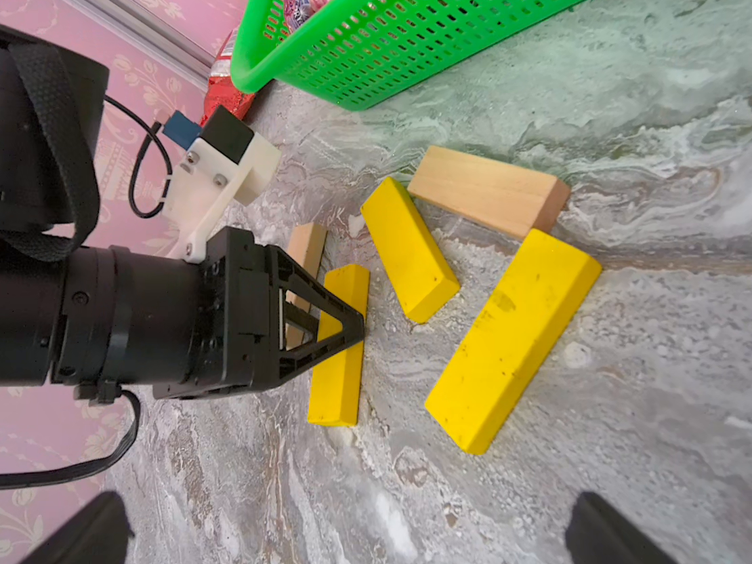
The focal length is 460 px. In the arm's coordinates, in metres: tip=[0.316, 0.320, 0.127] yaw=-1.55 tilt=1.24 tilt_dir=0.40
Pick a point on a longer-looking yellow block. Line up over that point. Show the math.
Longer-looking yellow block: pixel (551, 274)
Spot straight below the gripper: (589, 554)
Gap right in the picture: about 0.021 m (measured parallel to the ground, though from here the point appears left of the landing spot)
Gap up in the picture: about 0.090 m
Picture right, in the arm's axes = (cos(yaw), sin(yaw)) = (cos(-1.55), sin(-1.55)) = (0.021, -1.000)
Picture up, in the arm's axes = (-sin(yaw), cos(yaw)) = (1.000, 0.021)
Move = gap right * picture right + gap up * picture up = 0.021 * (0.021, -1.000) + 0.090 * (1.000, 0.021) = (0.090, -0.019) m
Goal = tip + move = (0.316, 0.320) + (0.090, -0.019) = (0.406, 0.301) m
Length of the move = sqrt(0.090^2 + (-0.019)^2) = 0.092 m
Lined up to begin with (within 0.02 m)? 0.092 >= 0.02, so no
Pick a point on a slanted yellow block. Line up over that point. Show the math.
Slanted yellow block: pixel (420, 274)
Spot straight below the gripper: (589, 554)
Gap right in the picture: about -0.044 m
Gap up in the picture: about 0.120 m
Picture right, in the arm's axes = (cos(yaw), sin(yaw)) = (cos(-1.55), sin(-1.55)) = (0.021, -1.000)
Picture up, in the arm's axes = (-sin(yaw), cos(yaw)) = (1.000, 0.021)
Move = gap right * picture right + gap up * picture up = -0.044 * (0.021, -1.000) + 0.120 * (1.000, 0.021) = (0.119, 0.047) m
Goal = tip + move = (0.316, 0.320) + (0.119, 0.047) = (0.435, 0.367) m
Length of the move = sqrt(0.119^2 + 0.047^2) = 0.128 m
Lined up to begin with (within 0.02 m)? 0.128 >= 0.02, so no
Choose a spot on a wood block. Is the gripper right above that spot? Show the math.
Wood block: pixel (511, 198)
Spot straight below the gripper: (589, 554)
Gap right in the picture: about 0.013 m (measured parallel to the ground, though from here the point appears left of the landing spot)
Gap up in the picture: about 0.133 m
Picture right, in the arm's axes = (cos(yaw), sin(yaw)) = (cos(-1.55), sin(-1.55)) = (0.021, -1.000)
Picture up, in the arm's axes = (-sin(yaw), cos(yaw)) = (1.000, 0.021)
Move = gap right * picture right + gap up * picture up = 0.013 * (0.021, -1.000) + 0.133 * (1.000, 0.021) = (0.133, -0.010) m
Goal = tip + move = (0.316, 0.320) + (0.133, -0.010) = (0.449, 0.310) m
Length of the move = sqrt(0.133^2 + (-0.010)^2) = 0.133 m
Lined up (within 0.02 m)? 0.133 >= 0.02, so no
